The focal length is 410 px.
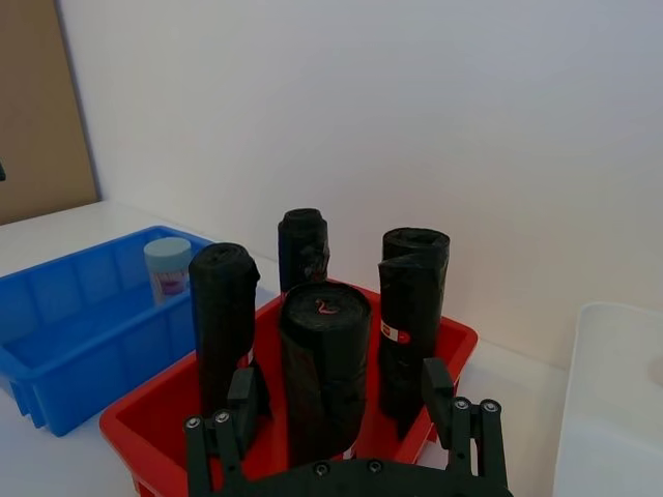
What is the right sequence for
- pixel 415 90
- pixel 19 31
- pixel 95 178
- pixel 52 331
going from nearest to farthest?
1. pixel 415 90
2. pixel 52 331
3. pixel 19 31
4. pixel 95 178

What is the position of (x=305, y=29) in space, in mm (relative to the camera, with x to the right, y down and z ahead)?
(-28, -245, 451)

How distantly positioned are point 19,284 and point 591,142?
1.800ft

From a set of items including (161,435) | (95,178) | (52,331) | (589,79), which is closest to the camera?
(161,435)

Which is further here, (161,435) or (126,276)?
(126,276)

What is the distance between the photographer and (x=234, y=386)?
0.152m

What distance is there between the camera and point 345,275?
0.536 m

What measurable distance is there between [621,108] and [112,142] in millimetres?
767

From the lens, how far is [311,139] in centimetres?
49.5

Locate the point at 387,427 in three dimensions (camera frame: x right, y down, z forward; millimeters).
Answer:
(48, 148, 338)

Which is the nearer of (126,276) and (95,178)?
(126,276)

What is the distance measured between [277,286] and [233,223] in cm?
14.3

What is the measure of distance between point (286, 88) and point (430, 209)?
0.227 metres

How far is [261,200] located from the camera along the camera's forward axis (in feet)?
1.892

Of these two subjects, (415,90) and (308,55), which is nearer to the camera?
(415,90)

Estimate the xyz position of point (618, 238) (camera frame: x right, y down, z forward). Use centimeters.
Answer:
(24.9, -0.9, 34.8)

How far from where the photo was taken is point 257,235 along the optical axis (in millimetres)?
607

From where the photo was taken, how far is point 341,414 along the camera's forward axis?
8.29 inches

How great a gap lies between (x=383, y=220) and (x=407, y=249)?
19.7cm

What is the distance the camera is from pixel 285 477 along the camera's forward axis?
11.2 cm

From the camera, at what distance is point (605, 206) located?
1.134 ft

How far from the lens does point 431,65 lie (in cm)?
38.9

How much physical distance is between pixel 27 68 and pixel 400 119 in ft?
2.141
